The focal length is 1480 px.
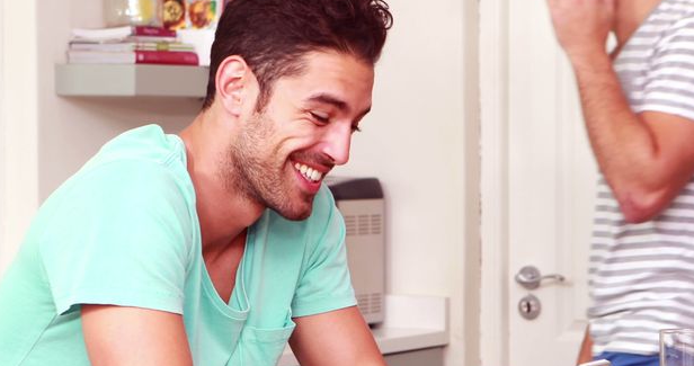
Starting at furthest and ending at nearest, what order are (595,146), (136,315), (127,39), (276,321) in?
1. (127,39)
2. (595,146)
3. (276,321)
4. (136,315)

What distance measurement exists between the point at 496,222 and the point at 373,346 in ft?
5.60

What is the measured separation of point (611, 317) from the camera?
2060mm

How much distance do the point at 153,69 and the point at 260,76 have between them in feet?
5.36

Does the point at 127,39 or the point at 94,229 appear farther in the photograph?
the point at 127,39

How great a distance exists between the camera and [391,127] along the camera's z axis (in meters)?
3.59

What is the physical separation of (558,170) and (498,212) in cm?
18

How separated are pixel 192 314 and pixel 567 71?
2.01m

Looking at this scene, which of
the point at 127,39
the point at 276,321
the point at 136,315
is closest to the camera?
the point at 136,315

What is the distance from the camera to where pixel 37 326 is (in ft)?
5.10

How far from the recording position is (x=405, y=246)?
3.58 m

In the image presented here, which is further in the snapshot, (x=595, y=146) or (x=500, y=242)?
(x=500, y=242)

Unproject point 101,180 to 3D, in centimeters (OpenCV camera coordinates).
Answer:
(-25, 0, 153)

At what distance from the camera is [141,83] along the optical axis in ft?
10.7

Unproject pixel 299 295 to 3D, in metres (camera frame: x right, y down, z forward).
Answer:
(-0.06, 0.14, 1.81)

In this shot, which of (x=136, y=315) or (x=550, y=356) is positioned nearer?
(x=136, y=315)

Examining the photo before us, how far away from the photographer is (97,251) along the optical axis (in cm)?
148

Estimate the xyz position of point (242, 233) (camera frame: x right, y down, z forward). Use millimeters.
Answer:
(-124, 60, 1764)

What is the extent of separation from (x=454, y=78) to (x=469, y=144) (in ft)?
0.53

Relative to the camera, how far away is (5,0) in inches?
129

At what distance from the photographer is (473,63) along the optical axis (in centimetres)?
353

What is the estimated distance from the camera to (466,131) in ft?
11.5

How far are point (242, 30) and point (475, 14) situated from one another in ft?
6.23
